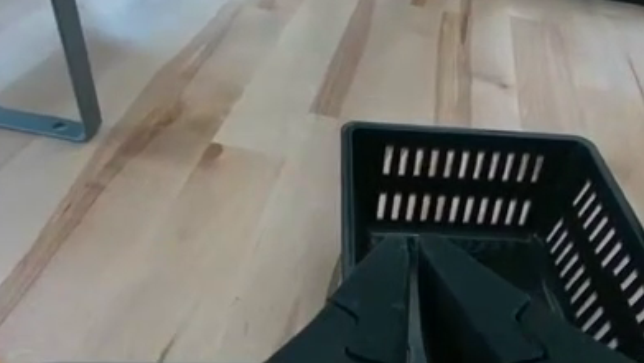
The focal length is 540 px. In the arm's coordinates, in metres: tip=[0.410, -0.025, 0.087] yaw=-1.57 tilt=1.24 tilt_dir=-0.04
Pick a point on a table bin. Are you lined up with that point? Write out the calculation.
Table bin: pixel (509, 230)
Where the gripper would land, going straight down: below the image
Error right in the image ~ 0.068 m
Error up in the image ~ 0.102 m
Image right, in the arm's axes = (cos(yaw), sin(yaw)) = (cos(-1.57), sin(-1.57)) = (0.001, -1.000)
Image up, in the arm's axes = (-sin(yaw), cos(yaw)) = (1.000, 0.001)
Move = error right * image right + error up * image up = 0.068 * (0.001, -1.000) + 0.102 * (1.000, 0.001) = (0.102, -0.068) m
Target = tip + move = (0.410, -0.025) + (0.102, -0.068) = (0.512, -0.093) m
Length of the move = sqrt(0.102**2 + (-0.068)**2) = 0.123 m
Lined up (within 0.02 m)? 0.123 >= 0.02, so no
